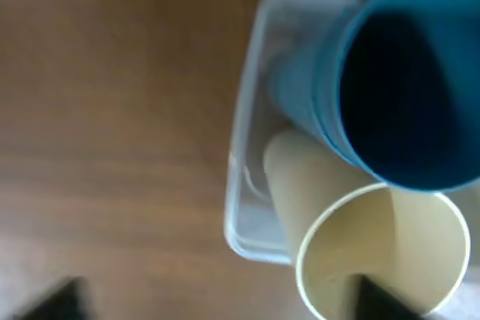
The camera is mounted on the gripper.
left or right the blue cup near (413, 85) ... right
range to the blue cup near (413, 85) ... 228 mm
